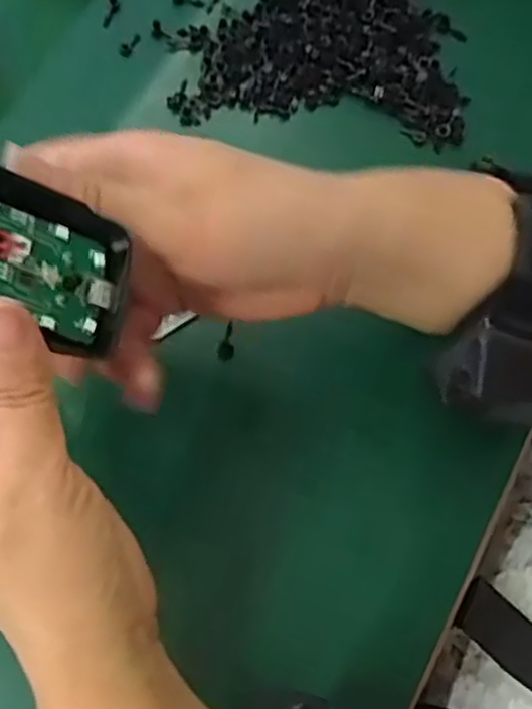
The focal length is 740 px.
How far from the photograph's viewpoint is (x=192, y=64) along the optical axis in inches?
16.04

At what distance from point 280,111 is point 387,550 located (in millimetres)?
230

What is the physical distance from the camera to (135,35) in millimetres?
410

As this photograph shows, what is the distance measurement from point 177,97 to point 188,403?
0.162 meters

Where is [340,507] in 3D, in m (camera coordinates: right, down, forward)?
(0.033, 0.070, 0.329)

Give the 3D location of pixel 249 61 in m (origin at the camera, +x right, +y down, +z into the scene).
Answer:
(-0.010, -0.145, 0.408)

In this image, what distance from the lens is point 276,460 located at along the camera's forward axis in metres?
0.334

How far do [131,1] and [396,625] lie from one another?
1.114ft

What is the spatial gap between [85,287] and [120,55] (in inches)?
8.78

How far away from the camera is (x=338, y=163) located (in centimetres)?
41.0

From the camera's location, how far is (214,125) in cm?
40.2

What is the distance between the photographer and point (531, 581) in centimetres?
35.8

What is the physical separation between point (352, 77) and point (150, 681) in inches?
12.44

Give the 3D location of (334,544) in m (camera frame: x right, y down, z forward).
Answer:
(0.030, 0.086, 0.325)

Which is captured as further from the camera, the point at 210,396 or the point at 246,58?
the point at 246,58

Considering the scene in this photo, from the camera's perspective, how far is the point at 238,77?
15.94 inches

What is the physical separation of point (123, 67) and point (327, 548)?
266 mm

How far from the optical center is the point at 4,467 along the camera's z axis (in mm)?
197

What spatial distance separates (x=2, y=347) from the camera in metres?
0.194
